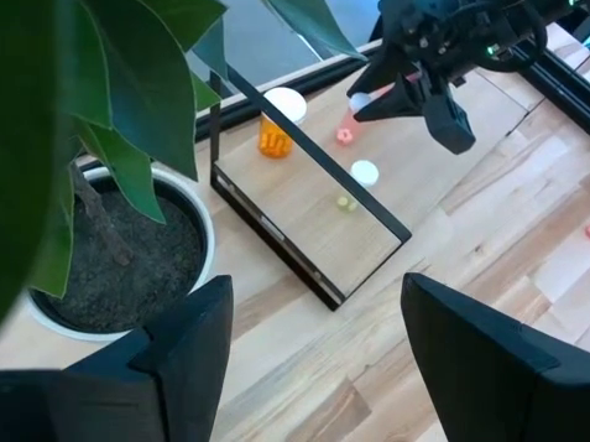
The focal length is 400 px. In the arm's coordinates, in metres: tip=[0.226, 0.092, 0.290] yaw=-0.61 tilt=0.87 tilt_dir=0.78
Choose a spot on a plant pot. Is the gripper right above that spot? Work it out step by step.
Plant pot: at (63, 316)
Spot straight below the gripper: (227, 399)
Offset right in the picture ≈ -0.122 m
Offset up in the picture ≈ 0.039 m
Picture right, in the arm's axes = (cos(yaw), sin(yaw)) = (cos(-0.61), sin(-0.61)) = (0.820, -0.573)
Picture up, in the arm's axes = (-sin(yaw), cos(yaw)) = (0.573, 0.820)
Move = offset right × picture right + offset up × picture up = -0.122 × (0.820, -0.573) + 0.039 × (0.573, 0.820) = (-0.078, 0.102) m
Target = tip + move = (0.226, 0.092) + (-0.078, 0.102) = (0.148, 0.194) m
Distance to move = √((-0.078)² + 0.102²) = 0.128 m
Lined up (within 0.02 m)? 0.128 ≥ 0.02, so no
